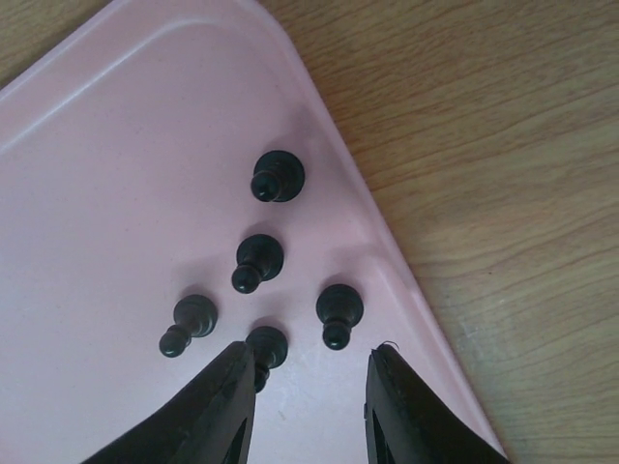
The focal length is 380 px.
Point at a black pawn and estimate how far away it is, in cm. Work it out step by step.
Pixel: (194, 311)
Endpoints: (159, 342), (213, 303)
Apparent span = √((213 − 159)² + (342 − 303)²) = 67 px
True span ≈ 2.2 cm
Depth = focal length × true span / apparent span = 380 × 2.2 / 67 = 12.5 cm
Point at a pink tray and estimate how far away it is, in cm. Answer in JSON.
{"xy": [136, 130], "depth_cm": 12.1}
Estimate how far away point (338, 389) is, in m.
0.139
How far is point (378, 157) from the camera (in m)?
0.116
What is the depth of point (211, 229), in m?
0.127
